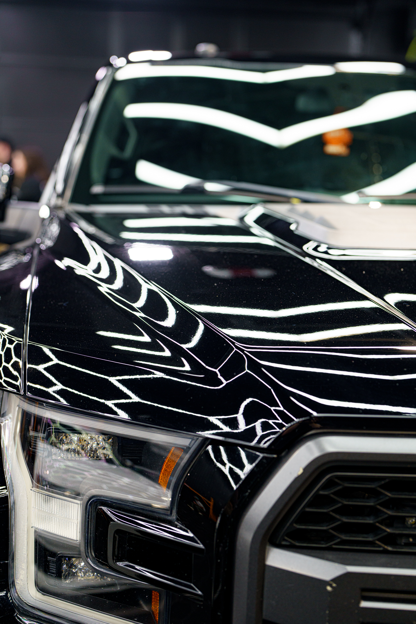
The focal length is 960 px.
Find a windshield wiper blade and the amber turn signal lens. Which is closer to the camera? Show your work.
Windshield wiper blade: pixel (258, 189), depth ≈ 295.2 cm
Amber turn signal lens: pixel (169, 465), depth ≈ 193.1 cm
Comparison: 193.1 < 295.2
Closer: amber turn signal lens
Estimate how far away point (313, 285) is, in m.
2.177
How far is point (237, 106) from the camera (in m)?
3.209
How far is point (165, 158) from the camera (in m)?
3.109
